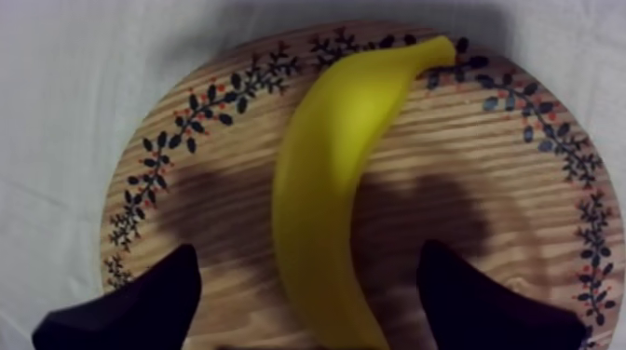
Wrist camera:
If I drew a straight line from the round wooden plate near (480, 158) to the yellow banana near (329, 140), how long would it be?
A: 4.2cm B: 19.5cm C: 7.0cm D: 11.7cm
C
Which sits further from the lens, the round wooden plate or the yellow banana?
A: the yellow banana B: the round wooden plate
B
